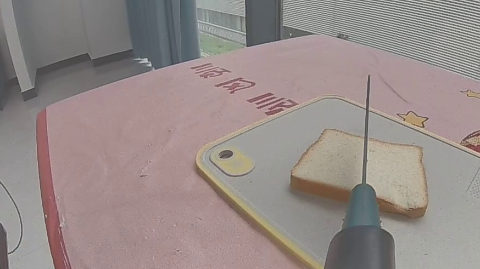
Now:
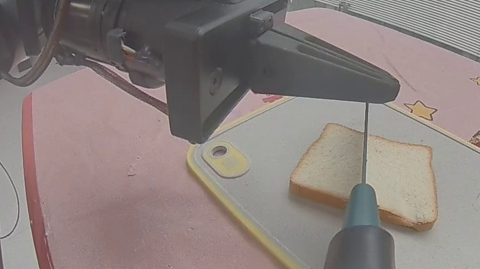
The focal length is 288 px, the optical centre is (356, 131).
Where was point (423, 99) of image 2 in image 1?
[414, 110]
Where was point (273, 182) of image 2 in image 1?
[276, 179]
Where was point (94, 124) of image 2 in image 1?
[107, 134]
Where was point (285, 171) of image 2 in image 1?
[286, 168]
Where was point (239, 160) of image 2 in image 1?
[244, 161]
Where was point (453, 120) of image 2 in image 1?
[443, 126]
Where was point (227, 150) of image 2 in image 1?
[233, 153]
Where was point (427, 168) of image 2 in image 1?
[418, 164]
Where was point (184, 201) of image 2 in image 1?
[193, 197]
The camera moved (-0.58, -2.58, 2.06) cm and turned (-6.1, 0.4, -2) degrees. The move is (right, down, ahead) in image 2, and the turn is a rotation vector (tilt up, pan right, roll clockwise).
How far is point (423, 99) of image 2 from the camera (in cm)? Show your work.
In image 1: (414, 110)
Lens distortion: small
With the camera's turn undone = (414, 110) rotated by (6.1, -0.4, 2) degrees = (414, 81)
Disparity in y = 81 − 99 = -18 px
Pixels from centre = 81 − 131 = -50 px
Depth = (focal length × move down − pixels from centre × move ahead) ÷ disparity = (288 × (-2.58) − (-50) × 2.06) ÷ (-18) = (-743.04 − (-103)) ÷ (-18) = -640.04 ÷ (-18) = 35.6 cm
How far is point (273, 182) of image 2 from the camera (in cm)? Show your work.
In image 1: (276, 179)
Lens distortion: small
With the camera's turn undone = (276, 179) rotated by (6.1, -0.4, 2) degrees = (274, 145)
Disparity in y = 145 − 182 = -37 px
Pixels from centre = 145 − 131 = 14 px
Depth = (focal length × move down − pixels from centre × move ahead) ÷ disparity = (288 × (-2.58) − 14 × 2.06) ÷ (-37) = (-743.04 − 28.84) ÷ (-37) = -771.88 ÷ (-37) = 20.9 cm
